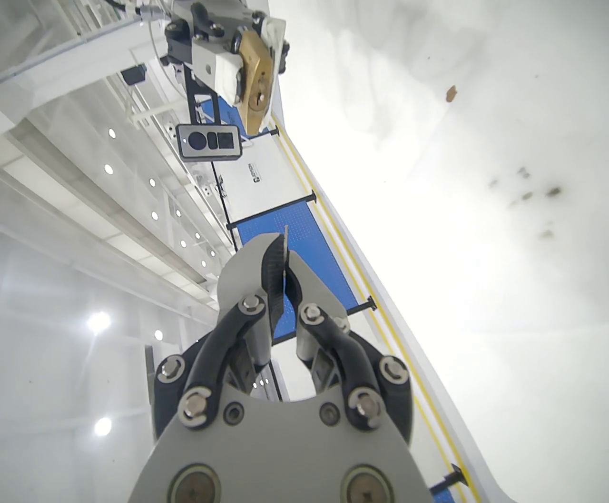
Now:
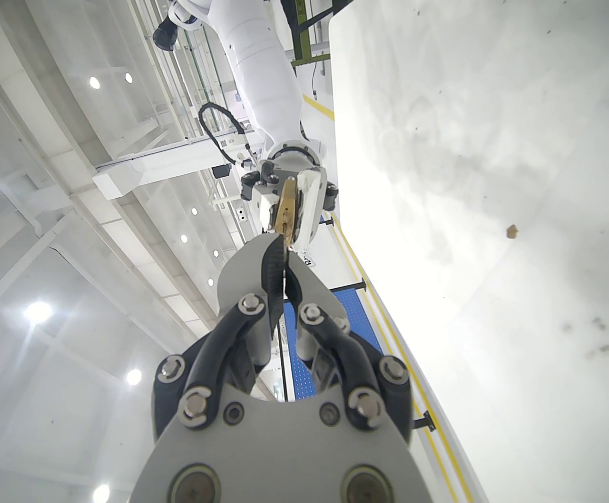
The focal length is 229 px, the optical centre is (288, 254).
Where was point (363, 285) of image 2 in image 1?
[313, 196]
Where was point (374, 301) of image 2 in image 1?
[325, 213]
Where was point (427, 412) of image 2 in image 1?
[371, 297]
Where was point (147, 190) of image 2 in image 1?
[45, 114]
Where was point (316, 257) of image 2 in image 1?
[262, 171]
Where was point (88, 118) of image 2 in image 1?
out of view
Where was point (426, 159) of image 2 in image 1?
[370, 19]
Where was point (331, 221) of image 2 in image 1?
[276, 130]
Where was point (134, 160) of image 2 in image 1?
[17, 76]
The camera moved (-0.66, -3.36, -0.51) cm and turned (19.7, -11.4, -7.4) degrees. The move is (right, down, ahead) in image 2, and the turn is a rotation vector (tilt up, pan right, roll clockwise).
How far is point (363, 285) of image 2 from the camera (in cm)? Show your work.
Match in image 1: (313, 196)
Lens distortion: small
Without the rotation = (313, 196) rotated by (-19.7, 11.4, 7.4) degrees = (362, 282)
Parallax in y = 282 - 285 = -3 px, too small to triangulate
Depth ~ 267.2 cm
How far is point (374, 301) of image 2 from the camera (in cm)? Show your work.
Match in image 1: (325, 213)
Lens distortion: small
Without the rotation = (325, 213) rotated by (-19.7, 11.4, 7.4) degrees = (374, 301)
Parallax in x = 374 - 374 = 0 px, too small to triangulate
Depth ~ 248.3 cm
